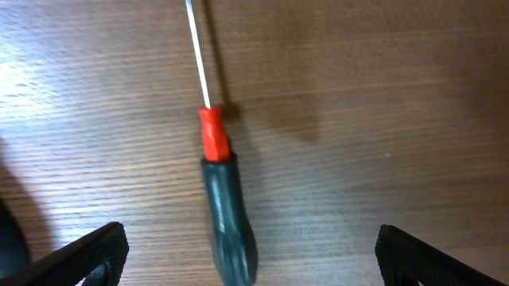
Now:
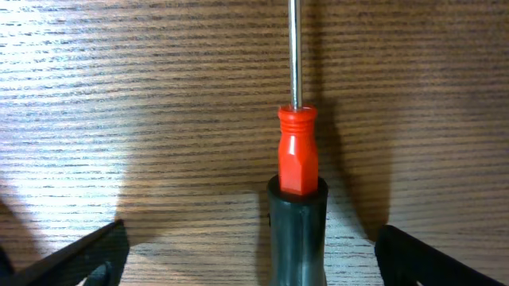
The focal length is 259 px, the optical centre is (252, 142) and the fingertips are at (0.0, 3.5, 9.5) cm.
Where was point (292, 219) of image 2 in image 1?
[215, 177]
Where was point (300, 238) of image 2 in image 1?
[222, 189]
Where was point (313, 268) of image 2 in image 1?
[237, 212]
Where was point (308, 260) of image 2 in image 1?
[231, 206]
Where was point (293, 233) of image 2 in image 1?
[218, 186]
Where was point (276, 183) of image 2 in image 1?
[204, 156]
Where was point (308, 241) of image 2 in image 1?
[228, 192]
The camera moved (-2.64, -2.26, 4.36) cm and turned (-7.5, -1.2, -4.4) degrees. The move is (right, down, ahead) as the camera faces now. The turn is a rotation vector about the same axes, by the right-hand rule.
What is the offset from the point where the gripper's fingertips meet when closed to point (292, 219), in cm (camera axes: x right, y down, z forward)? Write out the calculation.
Match in image 1: (215, 177)
Lens distortion: small
With the camera's turn undone = (215, 177) rotated by (7.5, 1.2, 4.4) degrees = (220, 140)
Disparity in y = 140 - 219 = -79 px
Pixels from centre = 140 - 142 = -2 px
Depth = (focal length * move down - pixels from centre * move ahead) / disparity = (259 * (-2.26) - (-2) * 4.36) / (-79) = (-585.34 - (-8.72)) / (-79) = -576.62 / (-79) = 7.3 cm
Right of the camera = (x - centre x) * depth / focal length = (292 - 252) * 7.3 / 259 = 1.1 cm
Down from the camera = (y - centre y) * depth / focal length = (219 - 142) * 7.3 / 259 = 2.2 cm
From the fingertips = (right, down, depth) - fingertips = (1.1, 2.2, 7.3) - (0.0, 3.5, 9.5) = (1.1, -1.3, -2.2) cm
Between the fingers? no
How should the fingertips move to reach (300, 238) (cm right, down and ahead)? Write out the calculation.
Match in image 1: (222, 189)
Lens distortion: small
With the camera's turn undone = (222, 189) rotated by (7.5, 1.2, 4.4) degrees = (226, 152)
Disparity in y = 152 - 238 = -86 px
Pixels from centre = 152 - 142 = 10 px
Depth = (focal length * move down - pixels from centre * move ahead) / disparity = (259 * (-2.26) - 10 * 4.36) / (-86) = (-585.34 - 43.6) / (-86) = -628.94 / (-86) = 7.3 cm
Right of the camera = (x - centre x) * depth / focal length = (300 - 252) * 7.3 / 259 = 1.4 cm
Down from the camera = (y - centre y) * depth / focal length = (238 - 142) * 7.3 / 259 = 2.7 cm
From the fingertips = (right, down, depth) - fingertips = (1.4, 2.7, 7.3) - (0.0, 3.5, 9.5) = (1.4, -0.8, -2.2) cm
Between the fingers? maybe
